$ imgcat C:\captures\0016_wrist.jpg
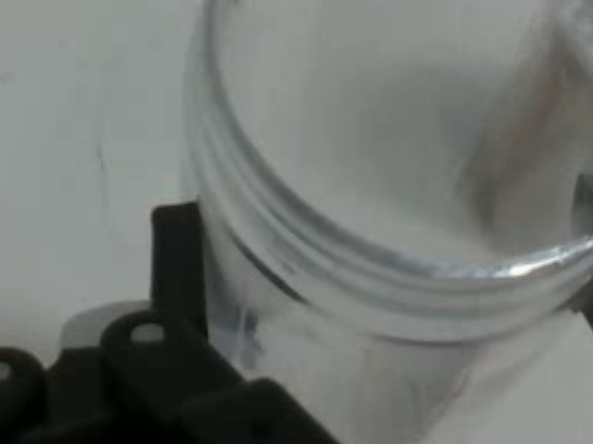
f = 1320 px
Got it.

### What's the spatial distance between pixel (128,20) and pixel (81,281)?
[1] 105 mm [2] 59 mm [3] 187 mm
1

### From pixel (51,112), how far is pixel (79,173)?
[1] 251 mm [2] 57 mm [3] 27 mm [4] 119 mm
3

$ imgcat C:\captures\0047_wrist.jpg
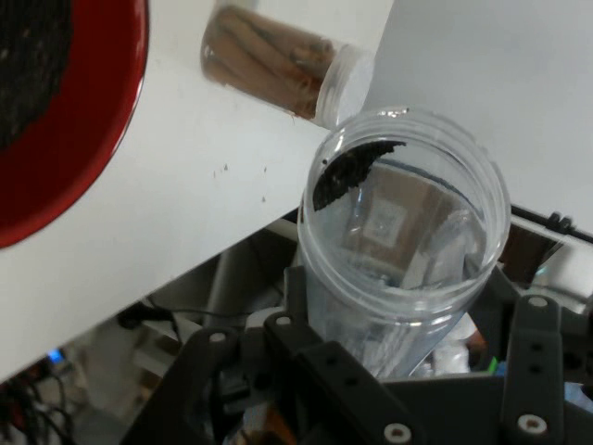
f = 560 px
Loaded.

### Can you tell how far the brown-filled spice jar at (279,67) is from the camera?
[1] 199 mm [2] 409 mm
2

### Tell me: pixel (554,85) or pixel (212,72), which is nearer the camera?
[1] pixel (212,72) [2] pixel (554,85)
1

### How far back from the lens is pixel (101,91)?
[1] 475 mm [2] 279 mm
2

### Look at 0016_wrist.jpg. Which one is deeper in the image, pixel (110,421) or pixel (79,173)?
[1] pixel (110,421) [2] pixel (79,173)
2

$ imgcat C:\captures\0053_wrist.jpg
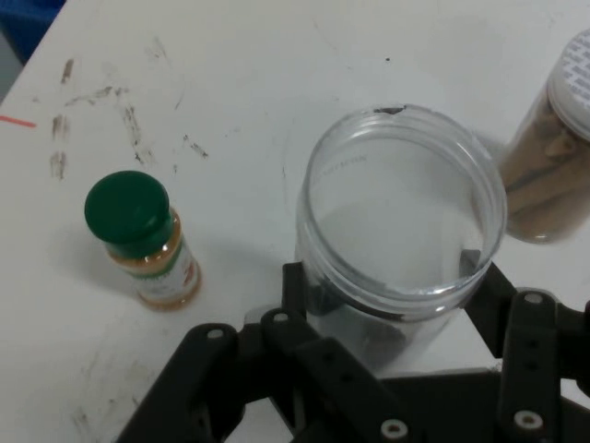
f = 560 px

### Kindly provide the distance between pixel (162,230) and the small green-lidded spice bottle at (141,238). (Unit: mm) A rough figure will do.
11 mm

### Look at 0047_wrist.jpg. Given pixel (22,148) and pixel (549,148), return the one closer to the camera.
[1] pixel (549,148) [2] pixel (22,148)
2

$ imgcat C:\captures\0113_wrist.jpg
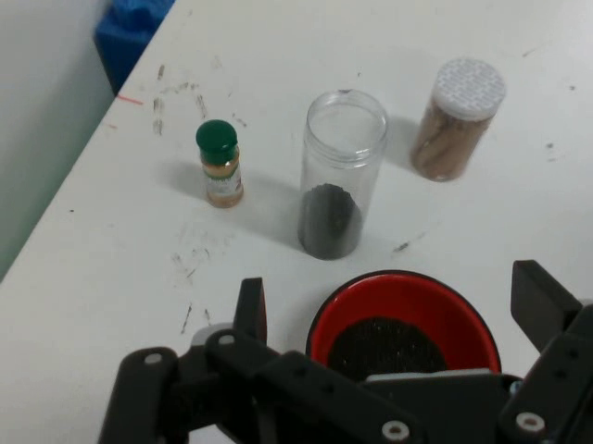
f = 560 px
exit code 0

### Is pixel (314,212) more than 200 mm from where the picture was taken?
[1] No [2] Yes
2

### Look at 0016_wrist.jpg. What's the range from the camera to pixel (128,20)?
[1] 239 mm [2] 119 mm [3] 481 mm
3

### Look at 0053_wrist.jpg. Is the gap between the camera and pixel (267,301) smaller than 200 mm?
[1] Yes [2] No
2

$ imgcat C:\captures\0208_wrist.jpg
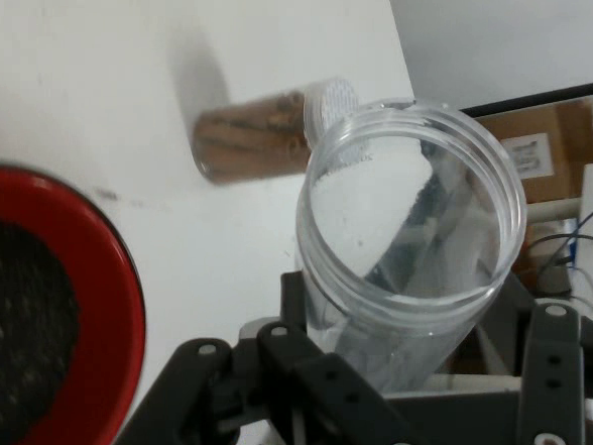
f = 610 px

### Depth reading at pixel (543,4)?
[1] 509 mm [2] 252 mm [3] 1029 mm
3

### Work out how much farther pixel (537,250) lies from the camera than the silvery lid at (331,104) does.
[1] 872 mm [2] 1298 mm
1

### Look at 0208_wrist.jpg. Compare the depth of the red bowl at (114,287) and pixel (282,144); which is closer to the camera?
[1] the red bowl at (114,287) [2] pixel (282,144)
1

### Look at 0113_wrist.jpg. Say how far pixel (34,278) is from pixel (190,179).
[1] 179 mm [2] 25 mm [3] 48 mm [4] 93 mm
1

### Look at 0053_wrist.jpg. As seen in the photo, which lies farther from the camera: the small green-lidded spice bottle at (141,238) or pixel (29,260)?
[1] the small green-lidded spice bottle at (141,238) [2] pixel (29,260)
2

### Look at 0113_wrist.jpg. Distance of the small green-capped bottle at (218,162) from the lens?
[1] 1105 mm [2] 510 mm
2

